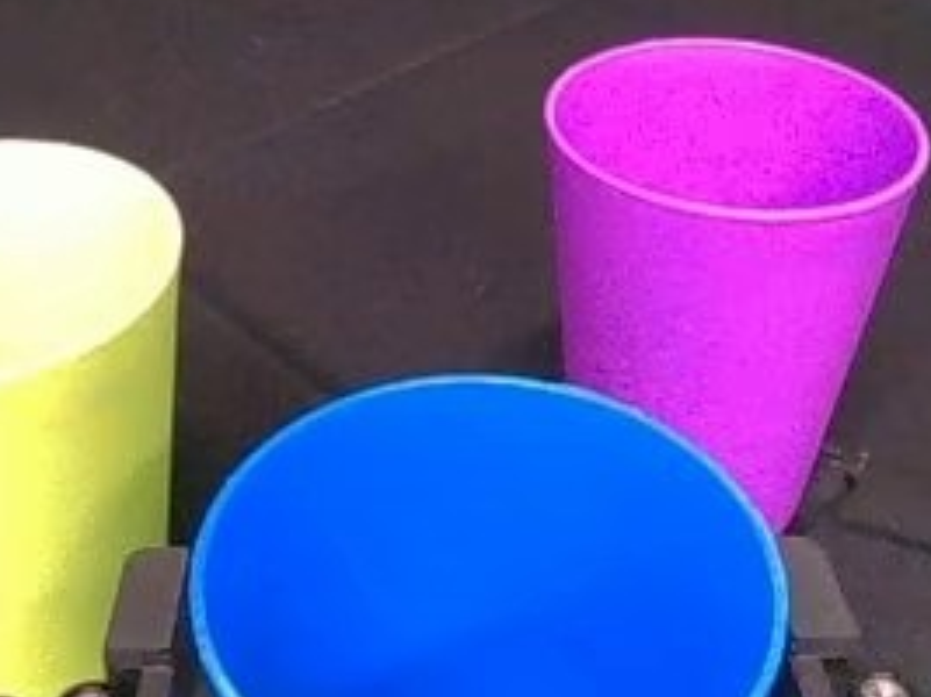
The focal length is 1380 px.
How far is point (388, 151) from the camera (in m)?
0.387
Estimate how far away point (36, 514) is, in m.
0.187
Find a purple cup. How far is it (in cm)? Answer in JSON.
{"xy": [733, 179], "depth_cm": 27.3}
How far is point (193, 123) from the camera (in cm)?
39.8
